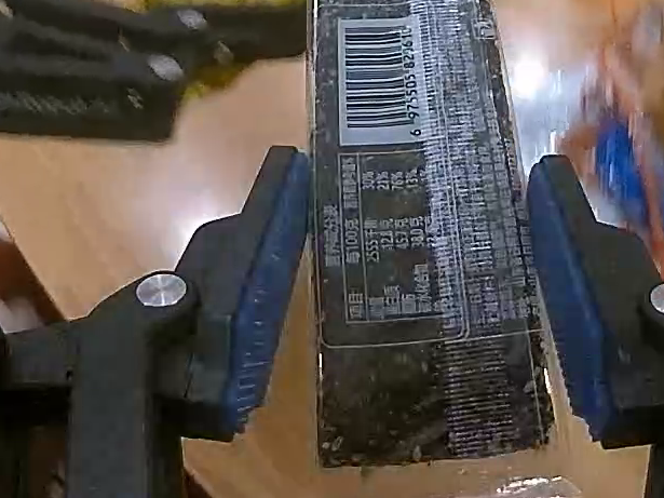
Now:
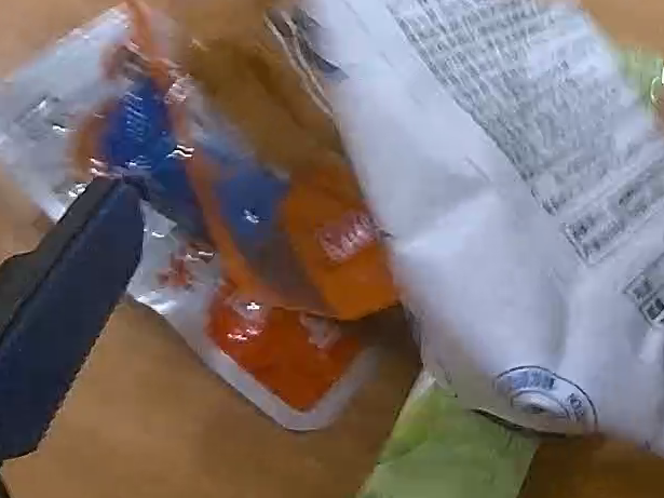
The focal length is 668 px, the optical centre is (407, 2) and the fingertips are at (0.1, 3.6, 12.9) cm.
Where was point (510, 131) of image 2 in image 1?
out of view
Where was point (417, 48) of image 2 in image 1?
out of view
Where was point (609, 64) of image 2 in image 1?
out of view
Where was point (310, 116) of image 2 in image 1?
out of view
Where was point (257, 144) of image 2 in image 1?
out of view
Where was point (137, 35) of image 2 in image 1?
[606, 80]
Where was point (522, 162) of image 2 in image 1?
out of view
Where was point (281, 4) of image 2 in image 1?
out of view
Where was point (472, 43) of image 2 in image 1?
out of view
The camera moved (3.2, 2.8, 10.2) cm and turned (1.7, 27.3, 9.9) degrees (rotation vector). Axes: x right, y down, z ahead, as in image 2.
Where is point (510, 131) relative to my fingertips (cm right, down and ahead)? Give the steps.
In image 1: out of view, so can't triangulate
Depth ~ 11.5 cm
Right of the camera = (x - centre x) * depth / focal length = (510 - 407) * 11.5 / 668 = 1.8 cm
Down from the camera = (y - centre y) * depth / focal length = (131 - 2) * 11.5 / 668 = 2.2 cm
Offset = (right, down, depth) - fingertips = (1.8, 2.2, 11.5) - (0.1, 3.6, 12.9) = (1.7, -1.4, -1.4) cm
Between the fingers? maybe
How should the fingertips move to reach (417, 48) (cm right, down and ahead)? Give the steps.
In image 1: out of view, so can't triangulate
Depth ~ 12.1 cm
Right of the camera = (x - centre x) * depth / focal length = (417 - 407) * 12.1 / 668 = 0.2 cm
Down from the camera = (y - centre y) * depth / focal length = (48 - 2) * 12.1 / 668 = 0.8 cm
Offset = (right, down, depth) - fingertips = (0.2, 0.8, 12.1) - (0.1, 3.6, 12.9) = (0.1, -2.8, -0.8) cm
Between the fingers? no
